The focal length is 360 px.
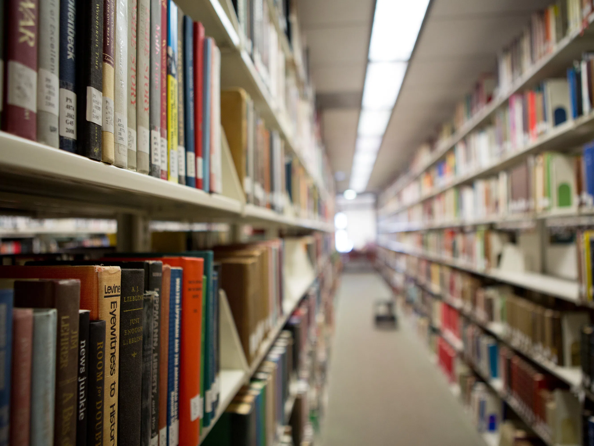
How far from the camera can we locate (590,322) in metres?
1.86

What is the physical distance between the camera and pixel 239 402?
0.97 metres

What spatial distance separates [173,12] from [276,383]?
44.3 inches

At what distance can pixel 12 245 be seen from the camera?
3.05 m

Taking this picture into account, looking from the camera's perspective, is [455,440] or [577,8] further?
[455,440]

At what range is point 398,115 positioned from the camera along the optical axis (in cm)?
438

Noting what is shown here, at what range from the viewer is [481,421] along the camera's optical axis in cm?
266

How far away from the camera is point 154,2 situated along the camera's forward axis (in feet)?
1.71

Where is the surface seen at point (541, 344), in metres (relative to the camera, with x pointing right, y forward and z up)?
(1.33, 2.02, -0.66)

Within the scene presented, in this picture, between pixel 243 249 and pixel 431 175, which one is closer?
pixel 243 249

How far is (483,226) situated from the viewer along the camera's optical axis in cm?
345

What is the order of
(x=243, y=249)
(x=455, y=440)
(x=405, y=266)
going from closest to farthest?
1. (x=243, y=249)
2. (x=455, y=440)
3. (x=405, y=266)

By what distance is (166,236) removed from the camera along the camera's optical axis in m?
1.13

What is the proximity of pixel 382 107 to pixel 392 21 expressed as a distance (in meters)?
1.76

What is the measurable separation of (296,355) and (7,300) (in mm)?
1623

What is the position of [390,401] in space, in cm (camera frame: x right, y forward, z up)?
(78, 309, -150)

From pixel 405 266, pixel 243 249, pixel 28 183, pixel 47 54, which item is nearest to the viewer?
pixel 47 54

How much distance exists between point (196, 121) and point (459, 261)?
10.9ft

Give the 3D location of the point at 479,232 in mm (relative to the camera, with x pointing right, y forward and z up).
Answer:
(1481, 3005, -74)

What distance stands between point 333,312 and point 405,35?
3695 millimetres

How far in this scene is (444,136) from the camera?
424cm

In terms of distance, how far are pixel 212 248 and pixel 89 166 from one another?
85cm

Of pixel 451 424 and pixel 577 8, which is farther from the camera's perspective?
pixel 451 424
